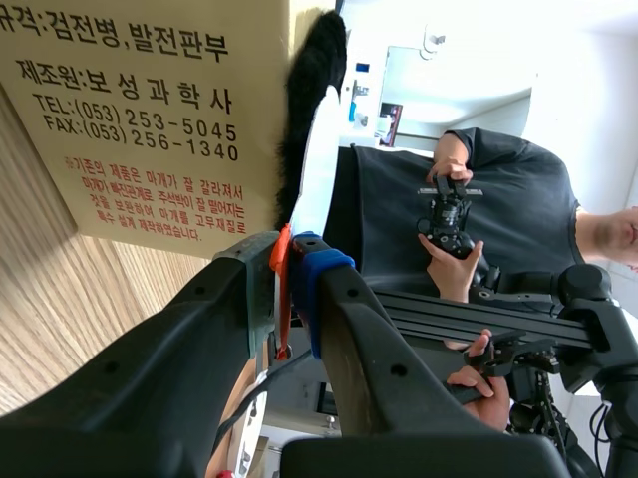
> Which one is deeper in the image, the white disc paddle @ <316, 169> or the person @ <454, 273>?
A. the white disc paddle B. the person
B. the person
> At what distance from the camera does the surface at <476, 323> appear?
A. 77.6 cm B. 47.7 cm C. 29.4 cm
A. 77.6 cm
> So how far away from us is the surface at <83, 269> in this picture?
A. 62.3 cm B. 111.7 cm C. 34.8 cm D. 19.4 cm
D. 19.4 cm
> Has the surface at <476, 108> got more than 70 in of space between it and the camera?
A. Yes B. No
A. Yes
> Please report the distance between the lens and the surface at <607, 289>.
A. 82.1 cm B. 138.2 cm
A. 82.1 cm
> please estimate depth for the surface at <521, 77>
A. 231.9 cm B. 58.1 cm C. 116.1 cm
A. 231.9 cm
